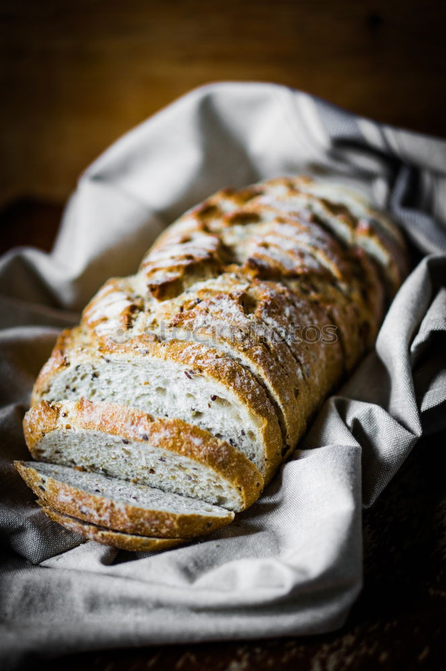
The camera is separated from the loaf of bread seen at (207, 362) by 39.2cm.
The loaf of bread seen at (207, 362) is approximately 11.6cm in width.
